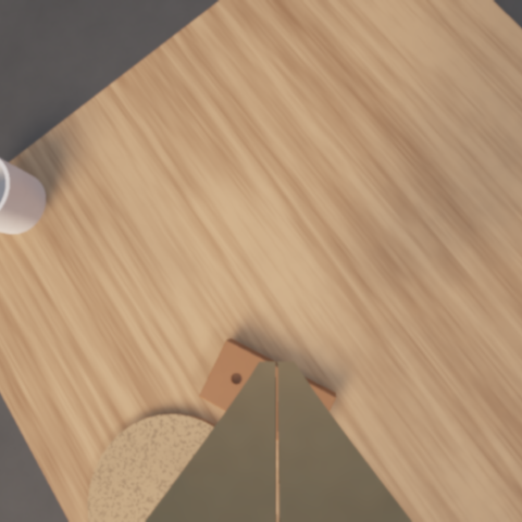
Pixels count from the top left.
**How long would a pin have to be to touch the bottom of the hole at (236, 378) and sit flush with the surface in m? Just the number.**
0.003

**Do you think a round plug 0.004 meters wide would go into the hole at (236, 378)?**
yep

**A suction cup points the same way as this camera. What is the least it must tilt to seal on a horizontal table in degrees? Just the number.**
13

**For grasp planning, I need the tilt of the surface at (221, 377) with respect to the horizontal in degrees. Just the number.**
0

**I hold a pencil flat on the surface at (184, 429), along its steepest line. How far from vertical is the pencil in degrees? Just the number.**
90

